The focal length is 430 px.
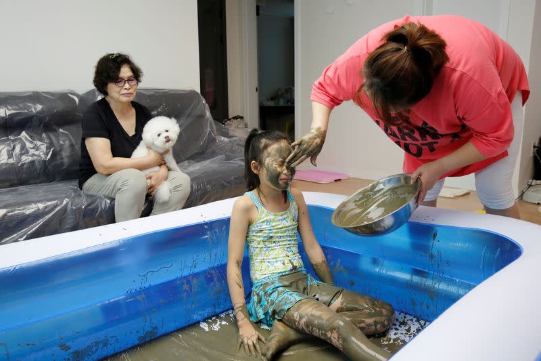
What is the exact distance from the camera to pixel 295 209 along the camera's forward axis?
4.97 ft

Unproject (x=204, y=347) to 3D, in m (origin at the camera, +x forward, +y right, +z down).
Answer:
(1.31, -0.20, 0.51)

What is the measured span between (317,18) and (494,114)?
3.69 m

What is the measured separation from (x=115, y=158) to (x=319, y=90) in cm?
115

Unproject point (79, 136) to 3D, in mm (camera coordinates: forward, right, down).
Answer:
(2656, -1186, -273)

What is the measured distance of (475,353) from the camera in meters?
0.73

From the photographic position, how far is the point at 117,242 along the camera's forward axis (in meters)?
1.38

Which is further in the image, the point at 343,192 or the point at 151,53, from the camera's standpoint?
the point at 343,192

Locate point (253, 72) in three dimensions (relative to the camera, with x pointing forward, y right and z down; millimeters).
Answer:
(5645, -219, -1428)

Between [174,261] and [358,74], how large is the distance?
89cm

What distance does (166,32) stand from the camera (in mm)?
3318

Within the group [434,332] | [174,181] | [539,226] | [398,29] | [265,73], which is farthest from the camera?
[265,73]

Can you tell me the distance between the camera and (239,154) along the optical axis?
3.09 meters

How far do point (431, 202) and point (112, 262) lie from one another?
1.25 metres

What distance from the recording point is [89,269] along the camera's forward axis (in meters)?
1.32

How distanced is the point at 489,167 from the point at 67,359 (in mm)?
1470

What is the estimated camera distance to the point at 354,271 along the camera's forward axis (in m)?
1.65

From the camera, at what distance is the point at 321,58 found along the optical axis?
4527 millimetres

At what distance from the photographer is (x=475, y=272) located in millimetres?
1401

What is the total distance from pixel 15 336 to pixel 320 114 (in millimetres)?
1141

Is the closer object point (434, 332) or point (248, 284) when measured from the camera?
point (434, 332)

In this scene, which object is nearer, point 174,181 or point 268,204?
point 268,204

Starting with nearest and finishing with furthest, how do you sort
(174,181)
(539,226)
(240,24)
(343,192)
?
1. (539,226)
2. (174,181)
3. (343,192)
4. (240,24)
